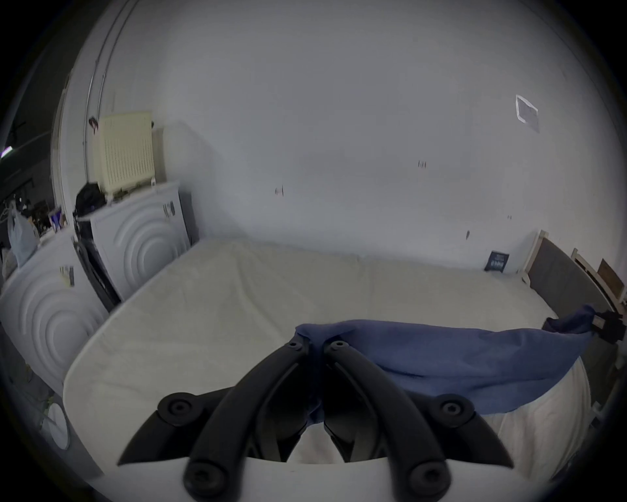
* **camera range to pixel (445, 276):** 711 millimetres
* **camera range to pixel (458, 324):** 472 millimetres
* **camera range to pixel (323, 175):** 800 millimetres
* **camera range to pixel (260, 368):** 70 millimetres
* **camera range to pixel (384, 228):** 850 millimetres
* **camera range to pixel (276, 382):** 62 millimetres
